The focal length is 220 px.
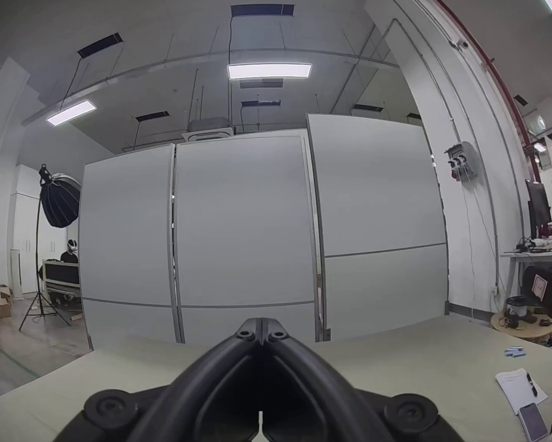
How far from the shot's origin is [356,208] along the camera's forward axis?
1.500 meters

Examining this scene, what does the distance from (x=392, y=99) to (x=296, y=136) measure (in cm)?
668.6

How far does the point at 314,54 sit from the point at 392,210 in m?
3.490

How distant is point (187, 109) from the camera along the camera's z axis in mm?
6050

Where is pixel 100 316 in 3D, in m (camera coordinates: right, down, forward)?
(-1.418, 0.776, 1.277)

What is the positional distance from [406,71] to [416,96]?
0.483 m

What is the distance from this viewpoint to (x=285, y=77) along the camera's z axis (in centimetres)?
287.4

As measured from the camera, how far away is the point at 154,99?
515.5 cm

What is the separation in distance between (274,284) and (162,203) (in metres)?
0.983

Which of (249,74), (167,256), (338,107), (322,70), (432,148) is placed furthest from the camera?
(338,107)

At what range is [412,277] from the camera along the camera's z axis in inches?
57.30

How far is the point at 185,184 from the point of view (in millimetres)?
1476

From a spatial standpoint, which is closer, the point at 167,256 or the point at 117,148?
the point at 167,256

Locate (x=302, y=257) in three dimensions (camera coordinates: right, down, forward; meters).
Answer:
(0.176, 0.245, 1.439)

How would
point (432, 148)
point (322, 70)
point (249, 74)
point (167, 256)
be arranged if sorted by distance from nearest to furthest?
point (167, 256) < point (432, 148) < point (249, 74) < point (322, 70)

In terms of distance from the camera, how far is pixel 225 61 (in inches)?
170.48

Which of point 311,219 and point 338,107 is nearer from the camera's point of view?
point 311,219

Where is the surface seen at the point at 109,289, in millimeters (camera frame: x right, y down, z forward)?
(-1288, 529, 1319)

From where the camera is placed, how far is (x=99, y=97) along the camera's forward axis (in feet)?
13.852

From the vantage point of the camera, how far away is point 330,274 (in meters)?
1.422

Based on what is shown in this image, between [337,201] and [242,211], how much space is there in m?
0.667

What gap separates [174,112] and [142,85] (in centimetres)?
161.4

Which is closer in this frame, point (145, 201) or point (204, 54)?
point (145, 201)
